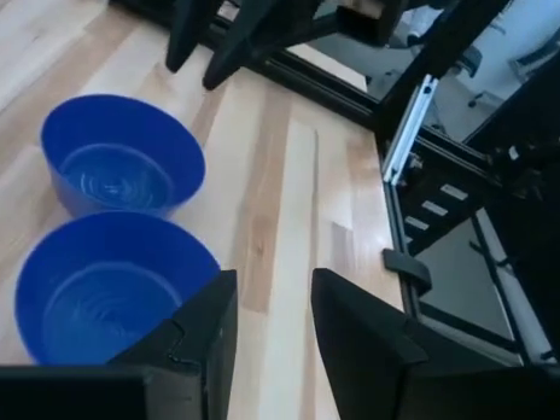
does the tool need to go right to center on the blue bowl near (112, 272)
Nope.
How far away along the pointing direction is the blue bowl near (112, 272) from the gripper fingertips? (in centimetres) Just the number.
14.9
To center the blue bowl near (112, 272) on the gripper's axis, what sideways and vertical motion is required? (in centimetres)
10.2 left and 7.2 down
